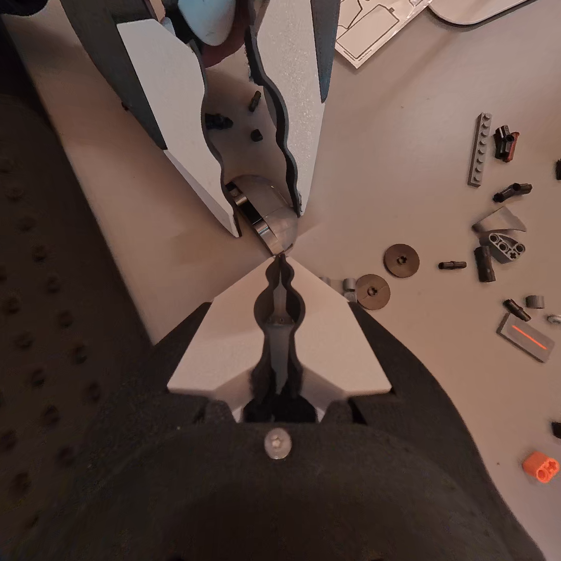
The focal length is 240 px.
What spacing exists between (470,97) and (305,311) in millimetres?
238

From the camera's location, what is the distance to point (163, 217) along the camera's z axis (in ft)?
0.547

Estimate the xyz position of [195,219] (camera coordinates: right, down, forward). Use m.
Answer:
(-0.060, -0.043, 0.167)

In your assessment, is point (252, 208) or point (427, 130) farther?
point (427, 130)

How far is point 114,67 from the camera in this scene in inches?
3.53

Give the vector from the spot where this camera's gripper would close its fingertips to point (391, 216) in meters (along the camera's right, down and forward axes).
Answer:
(0.080, -0.031, 0.018)

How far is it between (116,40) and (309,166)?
0.095 meters

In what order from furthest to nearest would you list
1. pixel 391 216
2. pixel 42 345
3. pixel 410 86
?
pixel 410 86, pixel 391 216, pixel 42 345

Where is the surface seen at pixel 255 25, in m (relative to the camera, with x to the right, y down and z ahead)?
(-0.010, -0.102, 0.094)

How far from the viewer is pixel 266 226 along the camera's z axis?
0.518 feet

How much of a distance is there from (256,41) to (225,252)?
107 mm

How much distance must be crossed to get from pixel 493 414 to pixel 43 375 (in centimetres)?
26.0

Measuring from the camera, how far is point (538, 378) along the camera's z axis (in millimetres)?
150

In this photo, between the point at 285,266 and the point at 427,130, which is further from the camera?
the point at 427,130

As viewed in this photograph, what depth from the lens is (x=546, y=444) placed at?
0.142 meters

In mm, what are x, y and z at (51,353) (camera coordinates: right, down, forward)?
(-124, 40, 127)

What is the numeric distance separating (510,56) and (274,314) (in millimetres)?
295

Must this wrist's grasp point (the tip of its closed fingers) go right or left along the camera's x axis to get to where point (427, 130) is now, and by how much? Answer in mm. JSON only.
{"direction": "right", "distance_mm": 115}

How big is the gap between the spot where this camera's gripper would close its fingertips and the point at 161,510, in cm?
12.6

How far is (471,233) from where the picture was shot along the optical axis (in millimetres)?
169

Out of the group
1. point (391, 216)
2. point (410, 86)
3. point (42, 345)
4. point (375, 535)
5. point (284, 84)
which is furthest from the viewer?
point (410, 86)

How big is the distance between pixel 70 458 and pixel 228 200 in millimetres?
156

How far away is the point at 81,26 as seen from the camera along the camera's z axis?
0.081 m

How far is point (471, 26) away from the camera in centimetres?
20.6

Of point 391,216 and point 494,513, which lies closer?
point 494,513

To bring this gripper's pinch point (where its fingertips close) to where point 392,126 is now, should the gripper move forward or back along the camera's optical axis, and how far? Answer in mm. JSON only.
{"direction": "forward", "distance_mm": 33}

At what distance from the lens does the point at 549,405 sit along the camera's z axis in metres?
0.146
